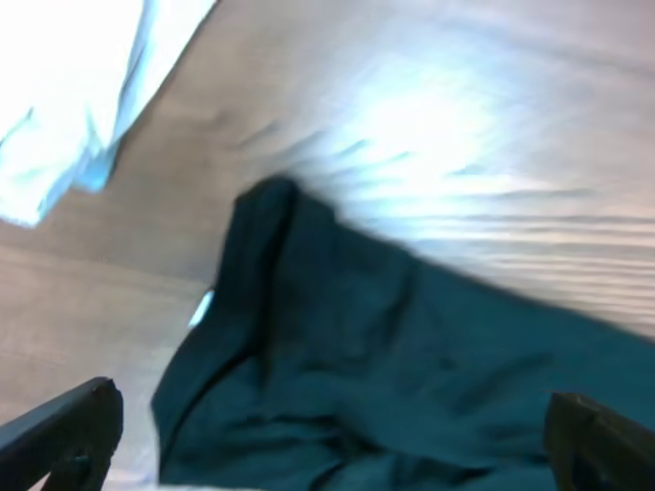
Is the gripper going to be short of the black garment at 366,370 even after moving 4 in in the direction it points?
Yes
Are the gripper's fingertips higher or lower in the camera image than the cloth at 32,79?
Lower
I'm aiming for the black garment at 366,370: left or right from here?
Right
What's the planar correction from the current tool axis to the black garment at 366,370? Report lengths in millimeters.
Right by 23 mm / down by 159 mm
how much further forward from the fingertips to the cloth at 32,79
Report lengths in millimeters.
134 mm
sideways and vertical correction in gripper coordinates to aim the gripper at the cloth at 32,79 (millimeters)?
Left by 133 mm / up by 53 mm
